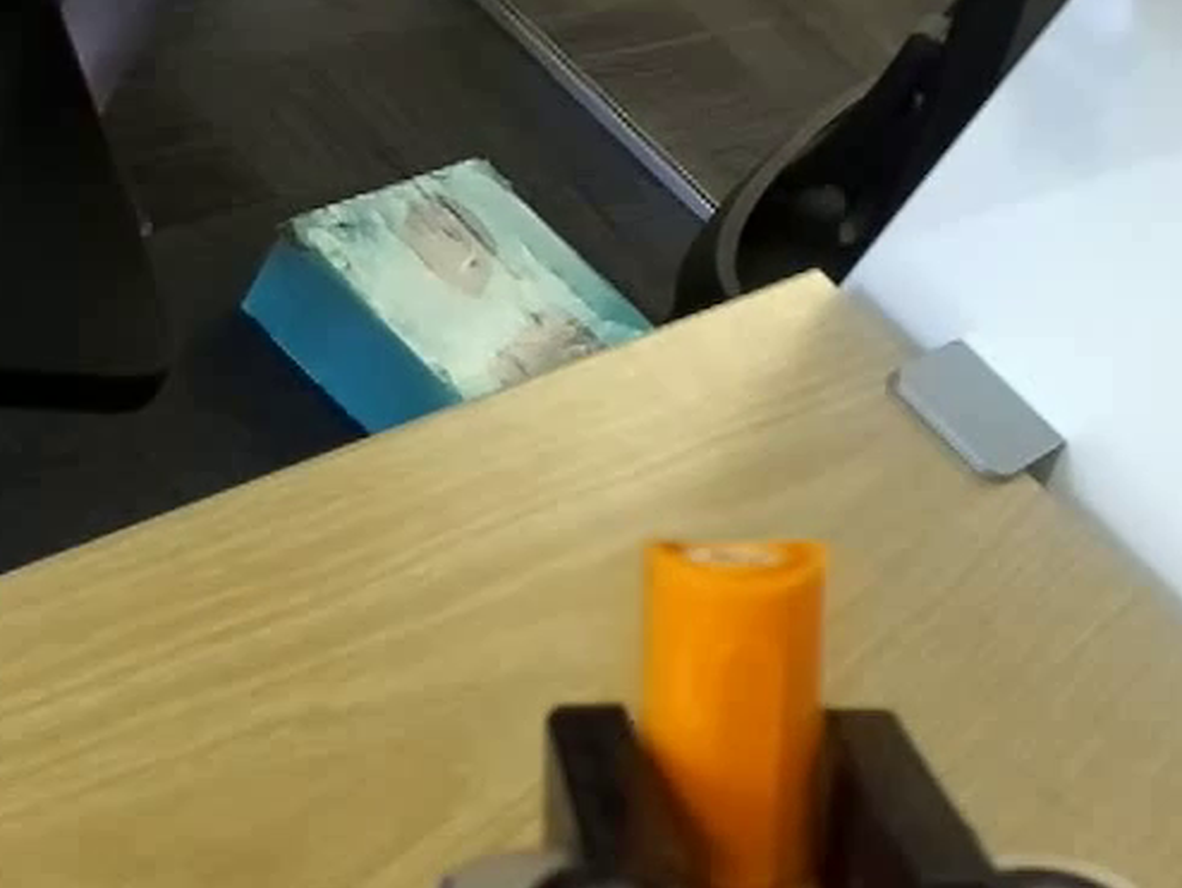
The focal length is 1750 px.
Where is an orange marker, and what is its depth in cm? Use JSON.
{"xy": [738, 590], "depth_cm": 15.7}
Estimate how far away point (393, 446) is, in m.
0.510
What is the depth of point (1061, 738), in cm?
55.7
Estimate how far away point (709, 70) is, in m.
2.560
